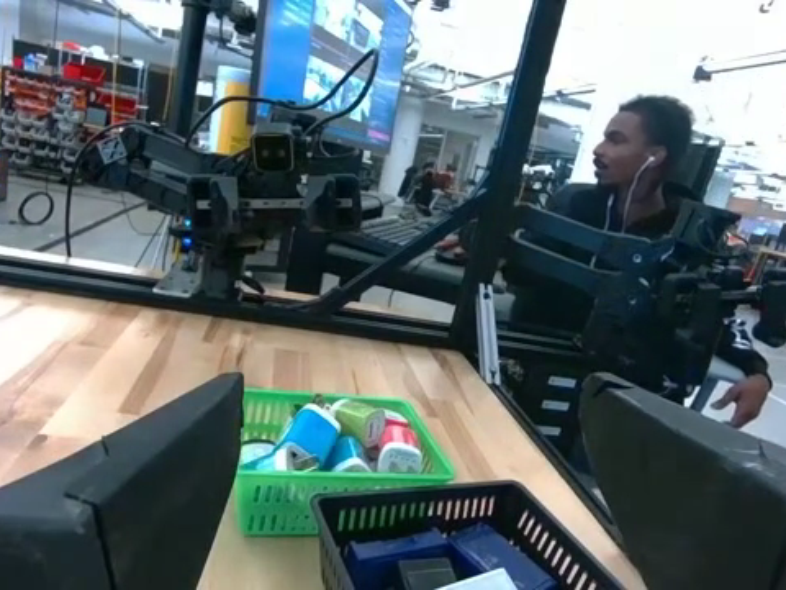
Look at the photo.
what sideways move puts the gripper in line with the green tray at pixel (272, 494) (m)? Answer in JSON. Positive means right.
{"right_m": -0.069}
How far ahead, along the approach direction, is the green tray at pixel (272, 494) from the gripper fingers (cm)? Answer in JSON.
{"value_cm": 17.1}
